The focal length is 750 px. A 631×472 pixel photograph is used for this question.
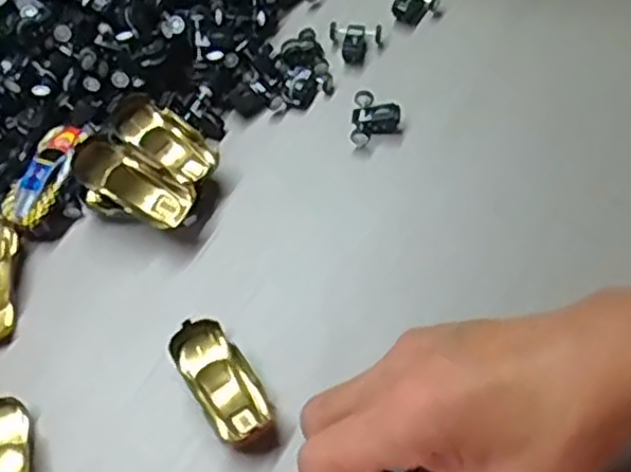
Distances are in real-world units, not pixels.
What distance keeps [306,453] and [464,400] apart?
0.059 metres

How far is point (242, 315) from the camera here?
36.9 centimetres

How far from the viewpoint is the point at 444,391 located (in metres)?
0.246

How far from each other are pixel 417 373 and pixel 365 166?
0.181 m

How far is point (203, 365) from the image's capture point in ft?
1.169

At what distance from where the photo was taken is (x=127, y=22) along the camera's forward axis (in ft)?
1.361

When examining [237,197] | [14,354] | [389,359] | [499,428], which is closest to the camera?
[499,428]

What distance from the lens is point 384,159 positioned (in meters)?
0.420

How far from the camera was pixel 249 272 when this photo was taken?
38.2cm

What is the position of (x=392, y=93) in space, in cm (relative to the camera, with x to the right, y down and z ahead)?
(4.5, -8.3, 43.7)

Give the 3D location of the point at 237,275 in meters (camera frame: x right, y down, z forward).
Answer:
(-0.040, 0.020, 0.382)

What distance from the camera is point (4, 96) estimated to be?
16.34 inches

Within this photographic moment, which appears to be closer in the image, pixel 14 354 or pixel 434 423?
pixel 434 423

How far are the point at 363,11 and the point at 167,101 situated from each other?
0.138 metres

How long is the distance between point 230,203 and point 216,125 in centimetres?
5.1

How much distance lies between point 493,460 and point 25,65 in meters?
0.318

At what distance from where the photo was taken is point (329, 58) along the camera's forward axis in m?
0.455

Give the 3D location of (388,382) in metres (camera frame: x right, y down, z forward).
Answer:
(0.025, 0.051, 0.261)

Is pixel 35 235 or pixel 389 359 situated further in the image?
pixel 35 235

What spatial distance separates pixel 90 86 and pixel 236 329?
0.549ft

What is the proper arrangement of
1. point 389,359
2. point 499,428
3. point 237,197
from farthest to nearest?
point 237,197
point 389,359
point 499,428

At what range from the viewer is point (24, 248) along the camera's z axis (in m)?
0.399

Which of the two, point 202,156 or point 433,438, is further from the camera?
point 202,156
